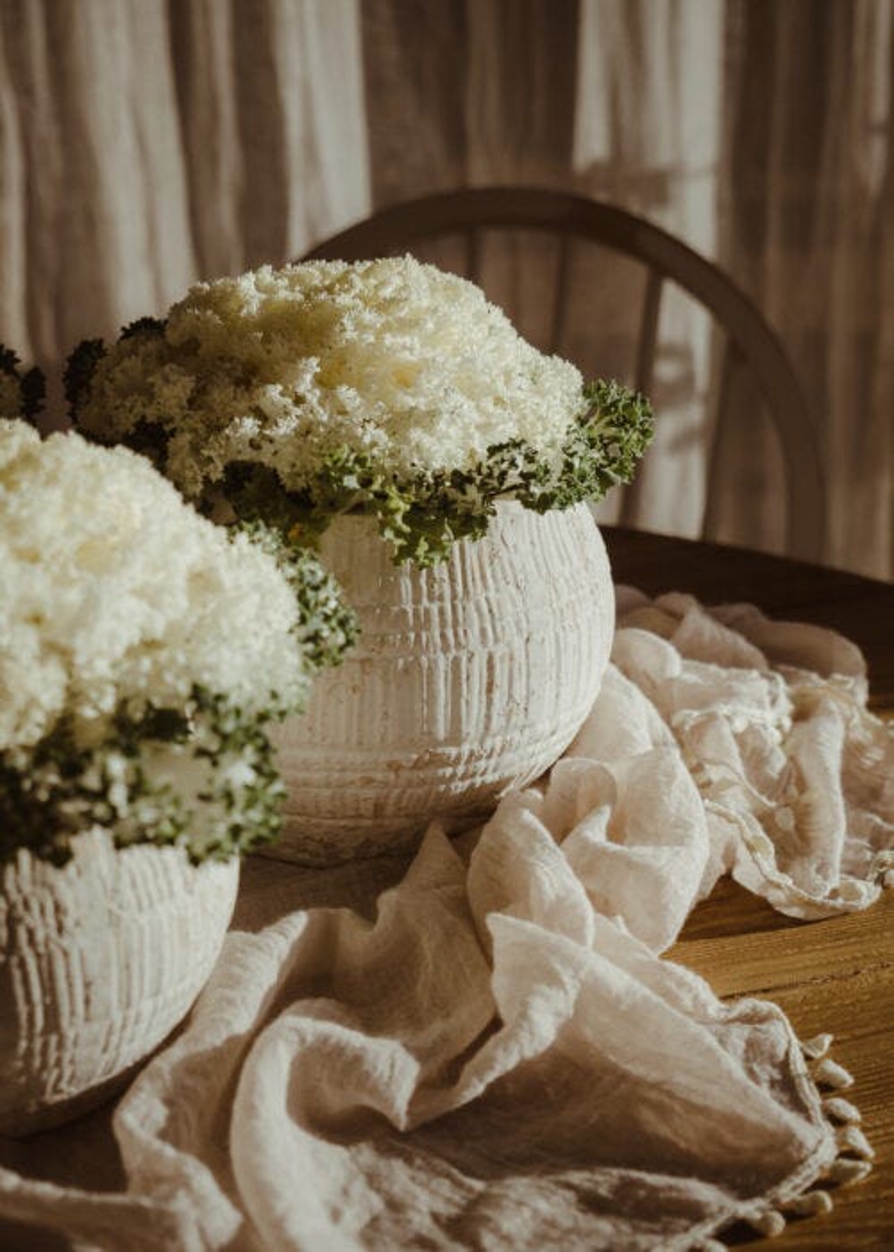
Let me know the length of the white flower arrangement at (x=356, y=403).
It's 24.5 centimetres long.
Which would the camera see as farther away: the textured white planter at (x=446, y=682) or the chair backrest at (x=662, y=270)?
That's the chair backrest.
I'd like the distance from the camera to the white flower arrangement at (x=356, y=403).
92.9 centimetres, roughly.
